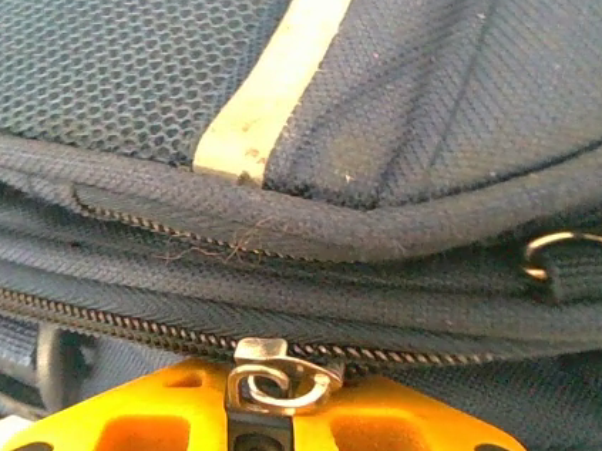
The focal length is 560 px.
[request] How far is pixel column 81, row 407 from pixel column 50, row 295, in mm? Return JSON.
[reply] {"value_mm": 26}
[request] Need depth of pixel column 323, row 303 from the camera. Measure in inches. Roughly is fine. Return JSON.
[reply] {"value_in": 3}
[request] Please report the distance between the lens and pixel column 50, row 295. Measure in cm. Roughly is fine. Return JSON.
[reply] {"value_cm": 9}
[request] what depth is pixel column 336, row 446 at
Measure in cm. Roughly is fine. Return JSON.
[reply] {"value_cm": 7}
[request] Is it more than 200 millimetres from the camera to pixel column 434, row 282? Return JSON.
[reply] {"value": false}
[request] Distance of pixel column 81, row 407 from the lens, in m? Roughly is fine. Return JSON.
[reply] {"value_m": 0.07}
